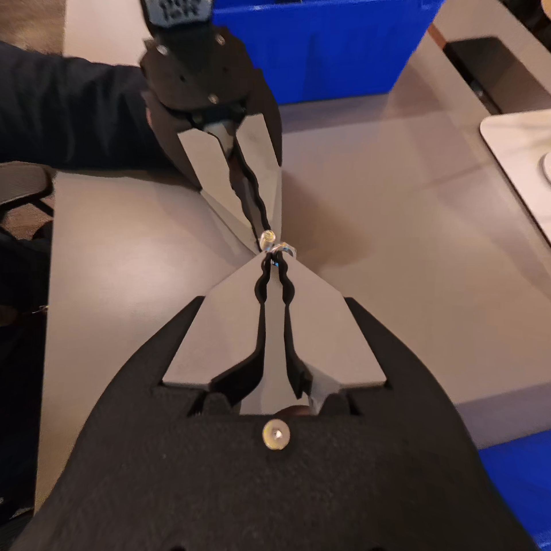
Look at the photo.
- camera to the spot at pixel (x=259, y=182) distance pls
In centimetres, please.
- I'd estimate 17.4 centimetres.
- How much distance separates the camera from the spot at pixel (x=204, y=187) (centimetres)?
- Estimated at 16.5 centimetres.
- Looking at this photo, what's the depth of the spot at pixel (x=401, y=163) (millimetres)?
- I'd say 296 millimetres.
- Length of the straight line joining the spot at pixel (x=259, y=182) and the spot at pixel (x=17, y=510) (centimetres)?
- Just about 60.1 centimetres.
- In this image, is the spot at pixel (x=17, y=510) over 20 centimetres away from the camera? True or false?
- True.
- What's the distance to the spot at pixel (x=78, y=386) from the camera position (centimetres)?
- The spot at pixel (x=78, y=386) sits about 20.1 centimetres away.
